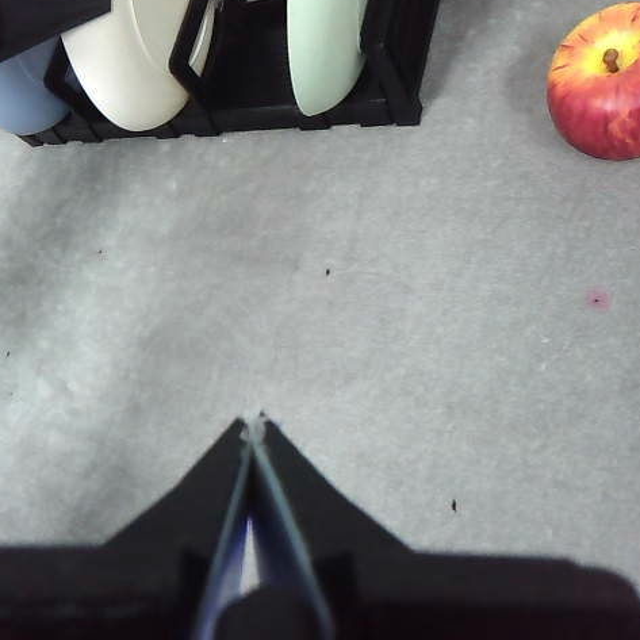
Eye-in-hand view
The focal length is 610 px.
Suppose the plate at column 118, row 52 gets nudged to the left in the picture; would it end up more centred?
No
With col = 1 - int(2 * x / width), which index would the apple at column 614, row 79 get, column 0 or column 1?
Column 0
